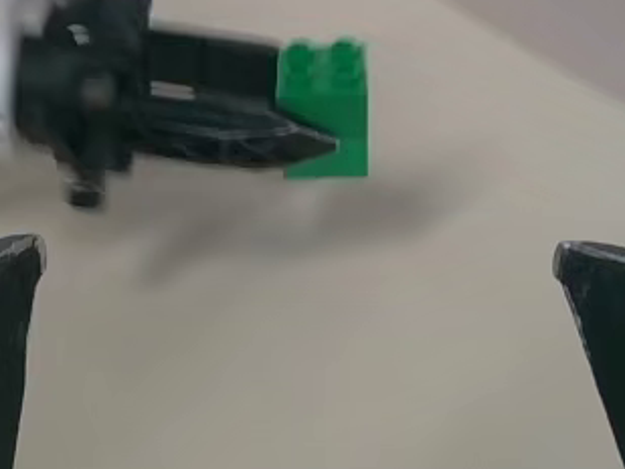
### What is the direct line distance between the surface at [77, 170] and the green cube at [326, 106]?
8.9 centimetres

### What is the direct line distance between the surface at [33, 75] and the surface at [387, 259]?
14.4 centimetres

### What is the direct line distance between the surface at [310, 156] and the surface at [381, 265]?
5.1 centimetres

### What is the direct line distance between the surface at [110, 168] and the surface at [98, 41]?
4.3 centimetres

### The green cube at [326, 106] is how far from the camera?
28.1 centimetres

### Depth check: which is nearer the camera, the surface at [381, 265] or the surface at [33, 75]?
The surface at [33, 75]

